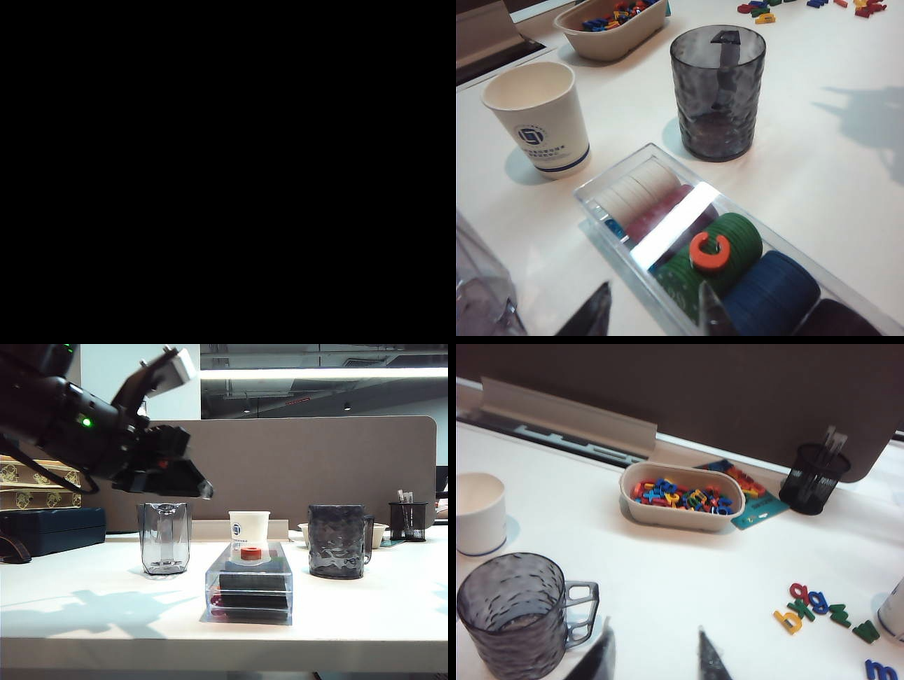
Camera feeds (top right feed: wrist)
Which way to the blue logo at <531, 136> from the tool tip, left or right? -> Left
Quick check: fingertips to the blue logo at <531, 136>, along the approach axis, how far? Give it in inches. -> Approx. 6.6 in
